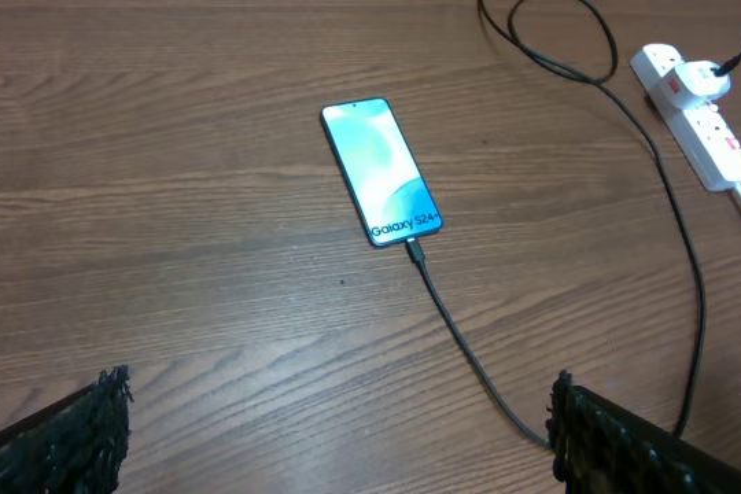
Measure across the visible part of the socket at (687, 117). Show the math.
Real span ≈ 5.9 cm
Edges: (670, 129), (711, 103)
Span in pixels = √((711 - 670)² + (129 - 103)²) = 49 px
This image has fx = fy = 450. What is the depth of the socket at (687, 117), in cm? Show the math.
Depth = focal length · real span / span in pixels = 450 · 5.9 / 49 = 54.2 cm
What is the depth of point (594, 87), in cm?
55.8
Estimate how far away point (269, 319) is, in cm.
36.7
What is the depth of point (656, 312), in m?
0.444
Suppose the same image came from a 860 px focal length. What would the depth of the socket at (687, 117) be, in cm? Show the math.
Depth = focal length · real span / span in pixels = 860 · 5.9 / 49 = 103.6 cm
